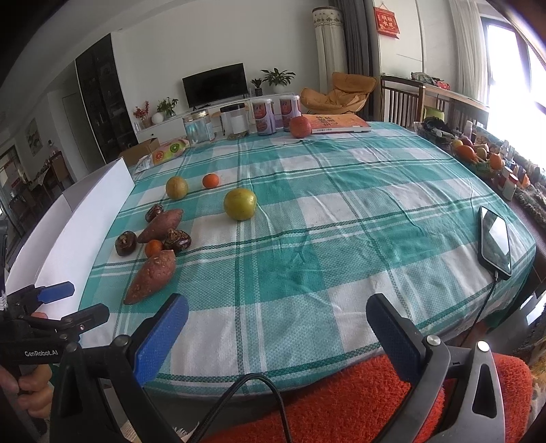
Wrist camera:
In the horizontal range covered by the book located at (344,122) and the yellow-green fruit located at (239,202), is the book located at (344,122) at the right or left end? right
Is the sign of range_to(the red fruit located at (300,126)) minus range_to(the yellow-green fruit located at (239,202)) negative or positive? positive
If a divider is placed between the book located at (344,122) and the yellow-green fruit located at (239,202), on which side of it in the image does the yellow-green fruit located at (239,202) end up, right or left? left
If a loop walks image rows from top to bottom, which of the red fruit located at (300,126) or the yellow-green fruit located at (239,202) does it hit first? the red fruit
